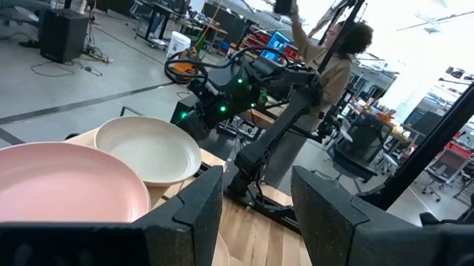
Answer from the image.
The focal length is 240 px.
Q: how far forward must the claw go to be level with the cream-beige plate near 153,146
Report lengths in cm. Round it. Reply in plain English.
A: The remaining forward travel before the fingers are even with the cream-beige plate near 153,146 is 37cm.
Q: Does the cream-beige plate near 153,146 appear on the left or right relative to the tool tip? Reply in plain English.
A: The lateral correction needed for the cream-beige plate near 153,146 is to the left.
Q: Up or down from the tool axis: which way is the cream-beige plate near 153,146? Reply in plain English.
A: In gripper coordinates, pointing straight at the cream-beige plate near 153,146 requires the gripper to move down.
